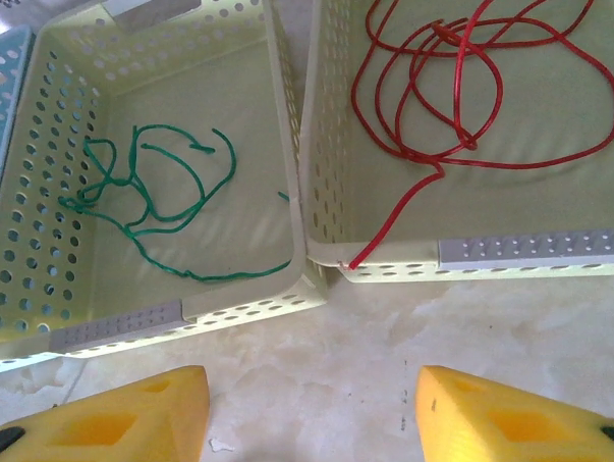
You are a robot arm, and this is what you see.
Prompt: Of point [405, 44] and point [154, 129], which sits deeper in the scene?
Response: point [154, 129]

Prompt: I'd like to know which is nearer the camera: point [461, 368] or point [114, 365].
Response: point [461, 368]

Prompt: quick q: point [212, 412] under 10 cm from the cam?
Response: nope

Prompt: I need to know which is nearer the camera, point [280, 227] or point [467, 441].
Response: point [467, 441]

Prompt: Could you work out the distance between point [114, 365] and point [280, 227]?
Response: approximately 15.6 cm

